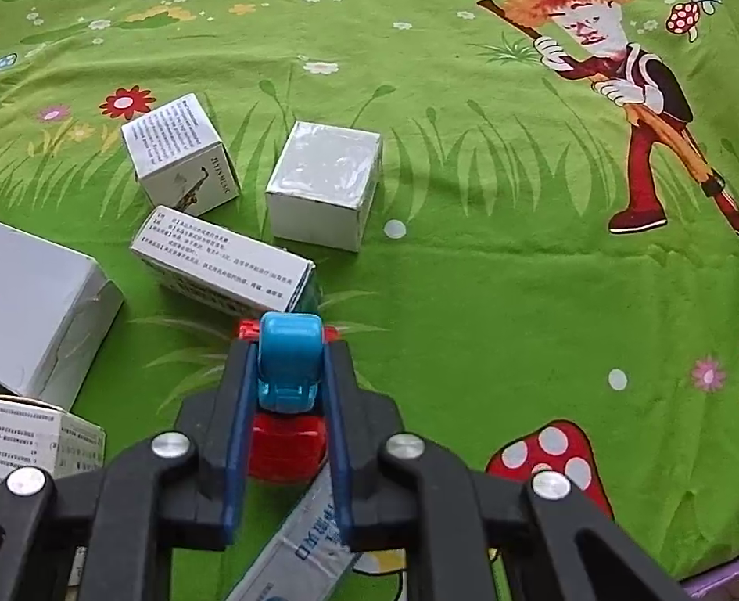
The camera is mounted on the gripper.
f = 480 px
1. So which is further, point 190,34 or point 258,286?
Point 190,34.
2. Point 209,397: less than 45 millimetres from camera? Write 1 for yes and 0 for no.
0
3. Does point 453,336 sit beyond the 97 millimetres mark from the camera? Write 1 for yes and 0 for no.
1
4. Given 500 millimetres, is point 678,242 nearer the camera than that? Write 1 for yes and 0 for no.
1
